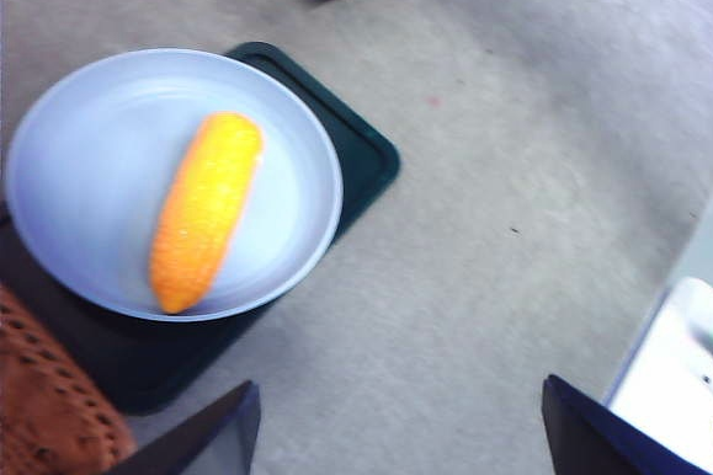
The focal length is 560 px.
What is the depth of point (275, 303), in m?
0.38
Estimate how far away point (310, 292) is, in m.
0.39
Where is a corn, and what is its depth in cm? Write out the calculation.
Pixel: (206, 209)
Endpoints: (162, 308), (240, 114)
Size in pixels = √((240 - 162)² + (308 - 114)²) = 209 px
Real size ≈ 14.4 cm
Depth = focal length × real size / size in pixels = 560 × 14.4 / 209 = 38.6 cm
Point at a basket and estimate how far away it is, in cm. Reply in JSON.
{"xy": [44, 425], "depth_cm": 29.1}
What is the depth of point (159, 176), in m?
0.39
